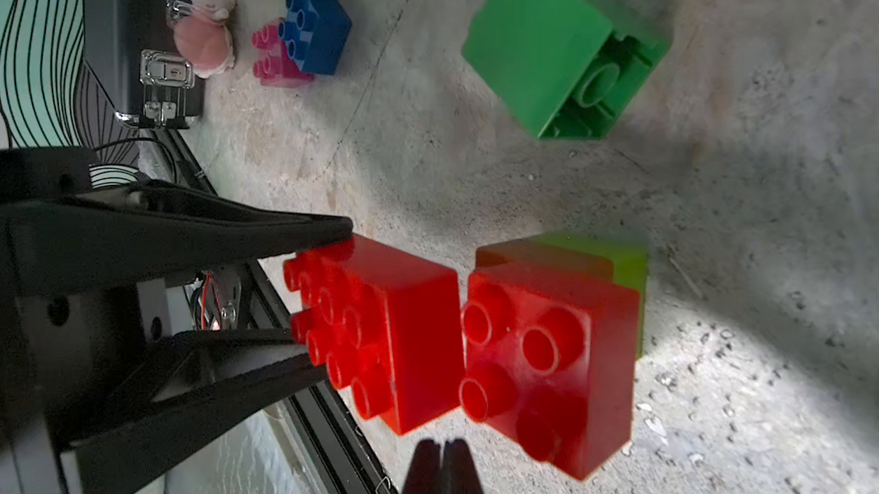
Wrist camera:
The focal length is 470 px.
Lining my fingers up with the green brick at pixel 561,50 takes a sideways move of 3.0 centimetres right.
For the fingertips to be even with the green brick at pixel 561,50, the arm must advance 5.5 centimetres.
